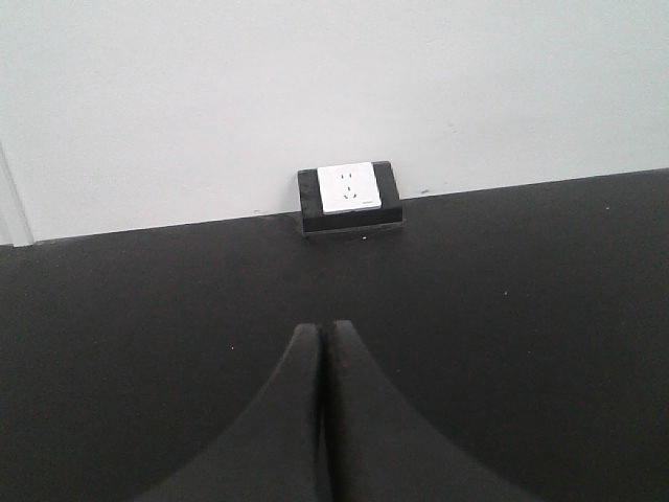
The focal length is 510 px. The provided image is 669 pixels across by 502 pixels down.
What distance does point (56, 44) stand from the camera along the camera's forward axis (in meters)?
0.693

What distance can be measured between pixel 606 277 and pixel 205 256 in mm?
487

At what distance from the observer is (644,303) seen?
0.516 m

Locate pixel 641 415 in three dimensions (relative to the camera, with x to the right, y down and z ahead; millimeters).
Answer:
(237, 143, 388)

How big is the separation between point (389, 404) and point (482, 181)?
80.0 centimetres

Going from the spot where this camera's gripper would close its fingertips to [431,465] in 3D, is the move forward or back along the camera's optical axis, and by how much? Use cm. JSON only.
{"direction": "back", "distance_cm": 5.7}

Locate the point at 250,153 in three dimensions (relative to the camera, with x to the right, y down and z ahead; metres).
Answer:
(-0.114, -0.112, 0.784)

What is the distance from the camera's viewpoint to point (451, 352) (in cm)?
47.1

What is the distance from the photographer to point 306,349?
10.0cm

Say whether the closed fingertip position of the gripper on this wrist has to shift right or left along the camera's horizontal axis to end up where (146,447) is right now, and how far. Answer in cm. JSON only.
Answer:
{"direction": "left", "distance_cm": 13.9}

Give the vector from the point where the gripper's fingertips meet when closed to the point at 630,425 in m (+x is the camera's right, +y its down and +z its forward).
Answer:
(0.225, 0.117, 0.260)

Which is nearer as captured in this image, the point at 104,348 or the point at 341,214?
the point at 104,348

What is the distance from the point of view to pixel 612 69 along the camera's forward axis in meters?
0.779

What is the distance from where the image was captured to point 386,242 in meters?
0.690

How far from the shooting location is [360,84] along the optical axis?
0.755 meters

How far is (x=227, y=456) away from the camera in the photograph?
0.066 metres

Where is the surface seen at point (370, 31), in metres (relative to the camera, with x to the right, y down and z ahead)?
(0.064, -0.273, 0.724)

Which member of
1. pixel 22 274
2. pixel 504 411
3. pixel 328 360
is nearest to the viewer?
pixel 328 360

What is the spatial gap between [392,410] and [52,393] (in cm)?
48.0

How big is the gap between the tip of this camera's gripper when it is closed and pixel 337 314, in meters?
0.428

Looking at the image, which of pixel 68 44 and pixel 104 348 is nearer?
pixel 104 348

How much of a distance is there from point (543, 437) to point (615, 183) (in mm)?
569

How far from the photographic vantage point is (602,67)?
777 mm

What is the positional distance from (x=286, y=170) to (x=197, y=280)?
0.246m

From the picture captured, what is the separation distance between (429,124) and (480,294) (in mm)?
328

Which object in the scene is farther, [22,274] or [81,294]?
[22,274]

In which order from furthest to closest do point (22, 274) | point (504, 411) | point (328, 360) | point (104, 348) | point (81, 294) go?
1. point (22, 274)
2. point (81, 294)
3. point (104, 348)
4. point (504, 411)
5. point (328, 360)
